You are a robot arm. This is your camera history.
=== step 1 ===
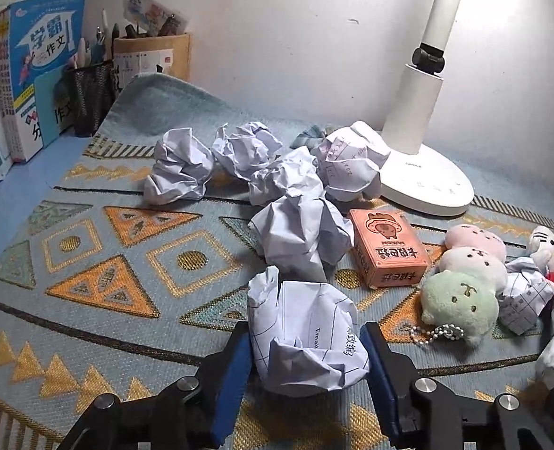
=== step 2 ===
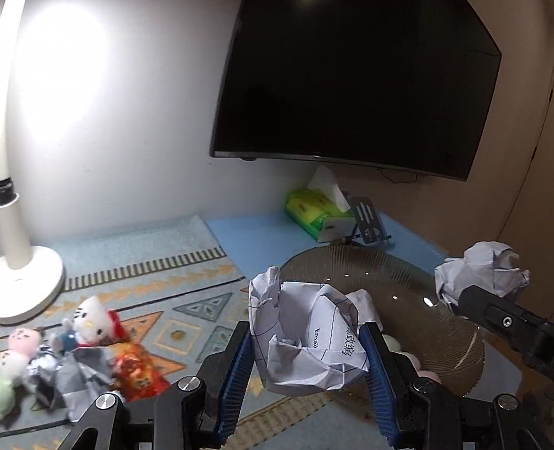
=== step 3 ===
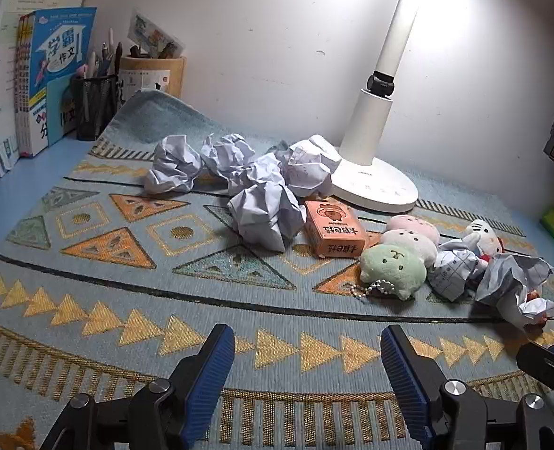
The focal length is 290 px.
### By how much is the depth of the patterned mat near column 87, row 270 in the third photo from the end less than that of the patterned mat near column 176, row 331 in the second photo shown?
5.8 in

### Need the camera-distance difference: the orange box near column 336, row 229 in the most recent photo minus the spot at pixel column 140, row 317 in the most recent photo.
3.0 in

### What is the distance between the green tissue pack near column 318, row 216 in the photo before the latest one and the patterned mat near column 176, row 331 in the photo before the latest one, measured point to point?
13.5 in

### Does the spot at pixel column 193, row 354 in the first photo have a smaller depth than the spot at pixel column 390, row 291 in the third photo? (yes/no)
Yes

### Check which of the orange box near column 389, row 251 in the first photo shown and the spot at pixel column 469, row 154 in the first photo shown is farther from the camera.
The spot at pixel column 469, row 154 in the first photo shown

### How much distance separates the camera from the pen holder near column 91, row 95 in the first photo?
11.3 in

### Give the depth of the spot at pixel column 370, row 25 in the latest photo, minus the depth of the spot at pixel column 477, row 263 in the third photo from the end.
7.1 in

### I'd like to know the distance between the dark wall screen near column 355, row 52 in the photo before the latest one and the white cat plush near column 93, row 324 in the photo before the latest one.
20.8 in

